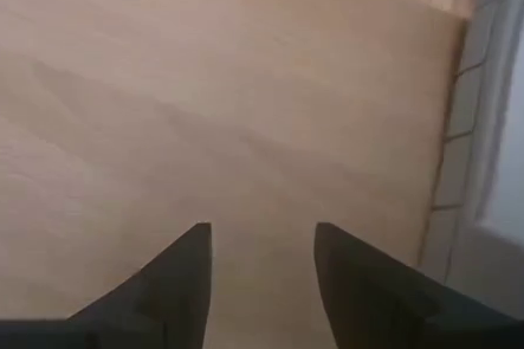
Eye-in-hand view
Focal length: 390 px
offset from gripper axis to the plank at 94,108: 5 centimetres to the left; 3 centimetres up
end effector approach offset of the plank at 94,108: 2 centimetres
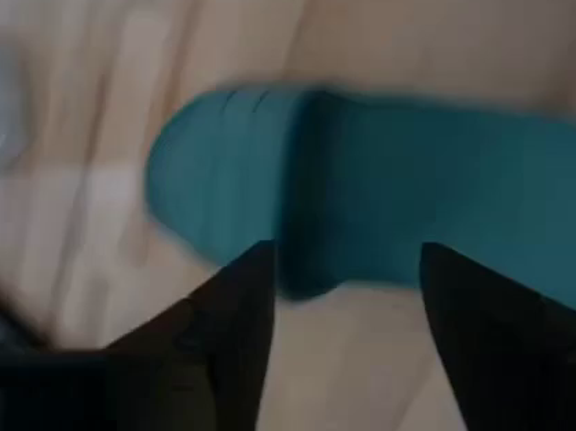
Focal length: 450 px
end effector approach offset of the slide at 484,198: 8 centimetres
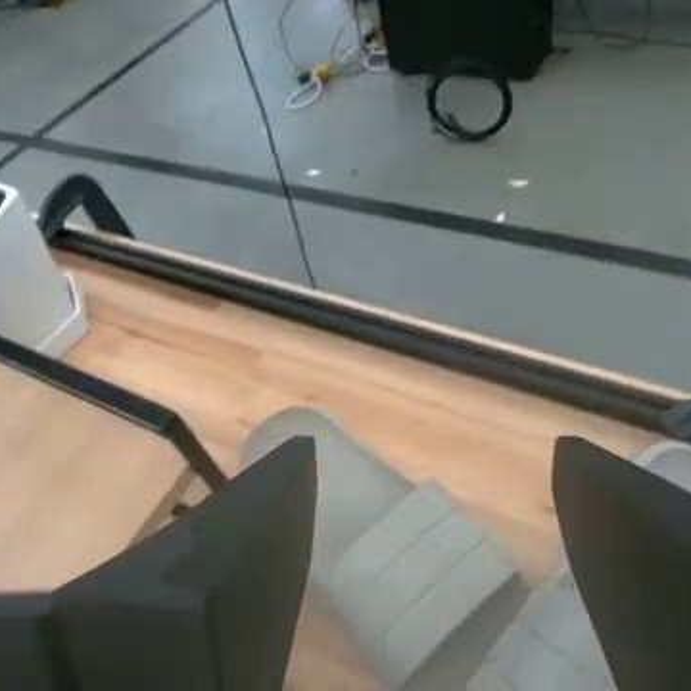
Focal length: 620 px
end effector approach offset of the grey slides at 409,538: 20 centimetres
